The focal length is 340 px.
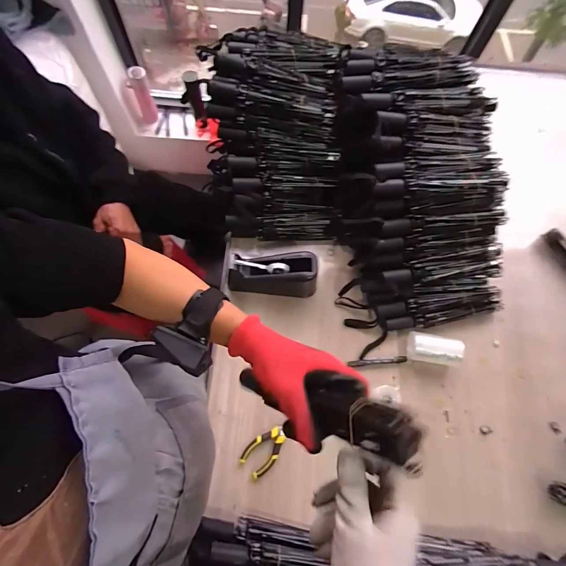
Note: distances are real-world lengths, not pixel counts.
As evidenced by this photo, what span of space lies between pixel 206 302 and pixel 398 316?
0.502 m

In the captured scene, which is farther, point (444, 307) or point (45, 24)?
point (45, 24)

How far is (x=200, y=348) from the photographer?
14.11 inches

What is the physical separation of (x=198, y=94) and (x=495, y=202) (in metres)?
1.166

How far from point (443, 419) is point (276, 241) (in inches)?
21.22

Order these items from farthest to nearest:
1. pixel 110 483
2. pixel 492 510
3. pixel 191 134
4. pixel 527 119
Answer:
pixel 191 134, pixel 527 119, pixel 492 510, pixel 110 483

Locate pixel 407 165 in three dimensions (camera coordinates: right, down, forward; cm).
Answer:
(24.5, -23.0, 65.6)

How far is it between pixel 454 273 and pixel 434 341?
0.510ft

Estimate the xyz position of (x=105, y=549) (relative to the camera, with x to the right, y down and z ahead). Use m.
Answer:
(-0.112, 0.168, 0.212)

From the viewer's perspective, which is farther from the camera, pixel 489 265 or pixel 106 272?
pixel 489 265

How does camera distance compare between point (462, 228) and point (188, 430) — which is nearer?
point (188, 430)

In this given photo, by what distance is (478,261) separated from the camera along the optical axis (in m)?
0.728

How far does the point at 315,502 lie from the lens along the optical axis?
0.961 feet

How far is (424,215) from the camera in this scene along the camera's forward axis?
2.192ft

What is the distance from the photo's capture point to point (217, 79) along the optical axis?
0.708 meters

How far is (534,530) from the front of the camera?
0.633 meters

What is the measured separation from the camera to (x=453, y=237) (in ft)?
2.303

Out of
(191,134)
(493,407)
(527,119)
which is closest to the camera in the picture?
(493,407)

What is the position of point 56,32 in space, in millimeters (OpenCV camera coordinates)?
(-729, -804, 1077)

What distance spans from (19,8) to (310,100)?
2.963ft

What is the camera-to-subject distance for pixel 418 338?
707 millimetres

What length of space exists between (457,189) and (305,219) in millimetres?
318

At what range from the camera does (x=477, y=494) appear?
0.659 m
